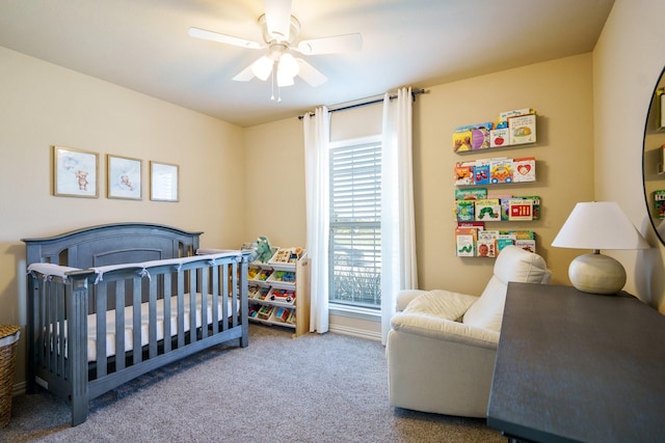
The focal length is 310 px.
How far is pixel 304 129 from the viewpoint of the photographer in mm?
3412

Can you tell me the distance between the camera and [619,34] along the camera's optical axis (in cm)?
170

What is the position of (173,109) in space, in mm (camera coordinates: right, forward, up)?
(-1643, 3207, 1156)

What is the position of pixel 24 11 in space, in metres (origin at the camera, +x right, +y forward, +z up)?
(-1.78, 1.80, 1.21)

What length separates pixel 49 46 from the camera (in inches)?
84.0

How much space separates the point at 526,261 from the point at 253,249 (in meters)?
2.60

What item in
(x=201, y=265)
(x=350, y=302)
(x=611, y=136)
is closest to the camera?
(x=611, y=136)

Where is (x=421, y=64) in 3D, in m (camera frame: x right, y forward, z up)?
(0.70, 2.46, 1.24)

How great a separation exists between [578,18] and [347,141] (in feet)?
6.43

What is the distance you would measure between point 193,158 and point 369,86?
2025 mm

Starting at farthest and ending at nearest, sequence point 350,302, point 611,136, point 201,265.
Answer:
1. point 350,302
2. point 201,265
3. point 611,136

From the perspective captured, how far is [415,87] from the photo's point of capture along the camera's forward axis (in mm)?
2883

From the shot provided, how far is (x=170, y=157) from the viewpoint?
3.19 m

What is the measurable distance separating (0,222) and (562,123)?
410cm

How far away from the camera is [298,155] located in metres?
3.61

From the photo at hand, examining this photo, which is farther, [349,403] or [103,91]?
[103,91]

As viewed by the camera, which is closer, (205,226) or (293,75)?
(293,75)

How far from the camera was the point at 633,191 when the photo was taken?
1.58 metres

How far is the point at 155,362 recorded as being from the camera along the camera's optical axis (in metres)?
2.20

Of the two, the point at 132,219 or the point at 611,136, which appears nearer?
the point at 611,136

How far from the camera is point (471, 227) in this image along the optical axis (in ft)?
8.63

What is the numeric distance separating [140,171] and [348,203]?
80.2 inches

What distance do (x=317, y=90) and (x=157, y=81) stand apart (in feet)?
4.56
